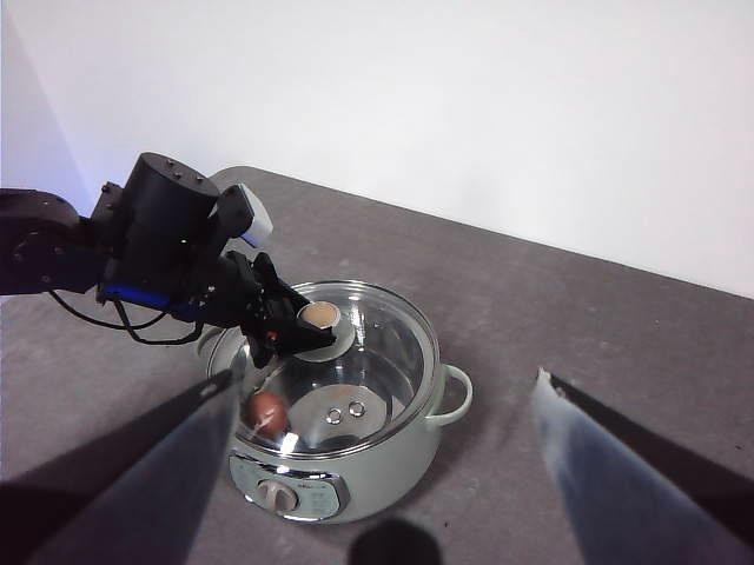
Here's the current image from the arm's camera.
Moving straight along its axis, the tool tip reaches the level of the pot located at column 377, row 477 after 281 mm.
The planar move that aligns the end effector with the pot is 7 mm to the left and 278 mm down.
